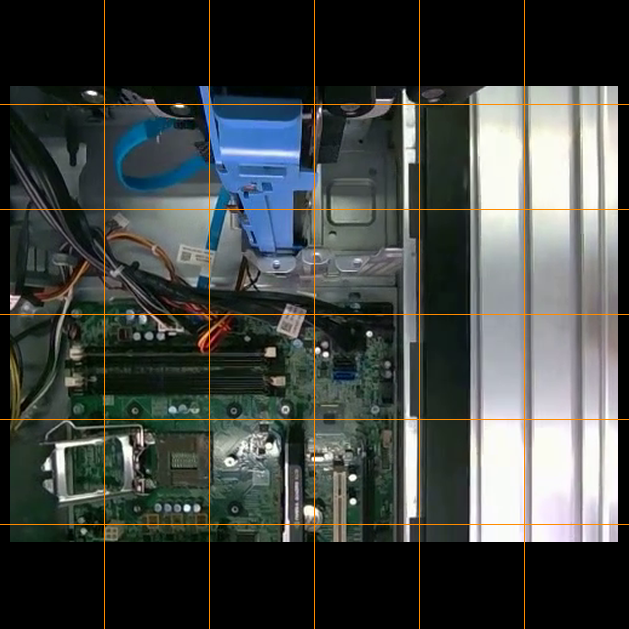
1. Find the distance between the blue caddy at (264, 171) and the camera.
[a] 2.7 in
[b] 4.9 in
[b]
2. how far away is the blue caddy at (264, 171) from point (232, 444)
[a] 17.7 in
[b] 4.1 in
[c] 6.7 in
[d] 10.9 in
[d]
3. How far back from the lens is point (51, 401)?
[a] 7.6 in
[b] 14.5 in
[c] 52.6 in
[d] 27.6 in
[b]
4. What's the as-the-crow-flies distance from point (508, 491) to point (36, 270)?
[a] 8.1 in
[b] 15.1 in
[b]
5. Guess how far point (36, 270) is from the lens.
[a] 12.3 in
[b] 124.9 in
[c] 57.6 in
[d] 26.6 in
[a]
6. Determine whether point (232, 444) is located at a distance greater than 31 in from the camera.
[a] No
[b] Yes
[a]
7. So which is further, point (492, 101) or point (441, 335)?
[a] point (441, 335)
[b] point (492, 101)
[b]
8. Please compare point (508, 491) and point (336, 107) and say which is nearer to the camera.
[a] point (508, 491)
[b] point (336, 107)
[b]
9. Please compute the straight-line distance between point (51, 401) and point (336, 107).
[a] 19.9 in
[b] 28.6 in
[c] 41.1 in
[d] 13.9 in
[d]
